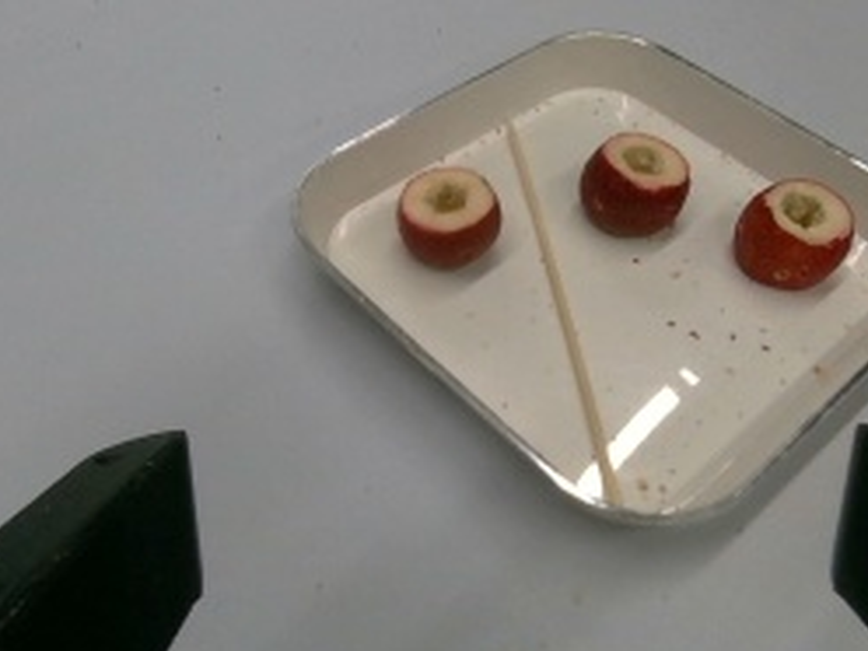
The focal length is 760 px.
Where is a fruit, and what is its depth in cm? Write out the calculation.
Position in the image: (796, 225)
Edges: (794, 180), (794, 288)
Span in the image = 288 − 180 = 108 px
Real span ≈ 3.2 cm
Distance from the camera = focal length × real span ÷ span in the image = 760 × 3.2 ÷ 108 = 22.5 cm
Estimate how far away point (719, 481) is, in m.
0.188
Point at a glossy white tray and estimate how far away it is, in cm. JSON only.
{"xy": [722, 358], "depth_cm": 20.8}
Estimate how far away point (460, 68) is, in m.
0.283
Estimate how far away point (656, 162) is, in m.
0.226
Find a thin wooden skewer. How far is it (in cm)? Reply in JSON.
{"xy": [512, 134], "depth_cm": 25.8}
